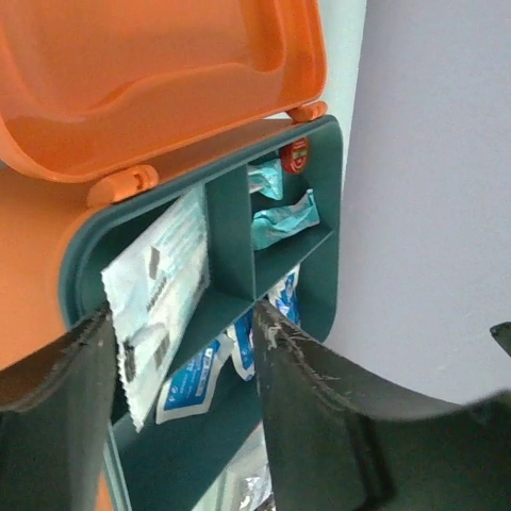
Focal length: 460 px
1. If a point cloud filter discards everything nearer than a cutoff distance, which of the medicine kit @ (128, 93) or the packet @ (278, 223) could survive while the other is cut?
The packet
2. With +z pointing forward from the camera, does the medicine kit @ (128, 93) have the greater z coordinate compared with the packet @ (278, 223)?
No
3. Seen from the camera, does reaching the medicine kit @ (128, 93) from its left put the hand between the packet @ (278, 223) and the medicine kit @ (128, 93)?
No
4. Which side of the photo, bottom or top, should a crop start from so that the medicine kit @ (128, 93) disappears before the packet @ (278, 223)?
Top
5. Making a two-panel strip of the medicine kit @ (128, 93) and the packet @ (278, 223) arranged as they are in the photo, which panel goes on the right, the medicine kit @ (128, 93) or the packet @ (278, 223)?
The packet
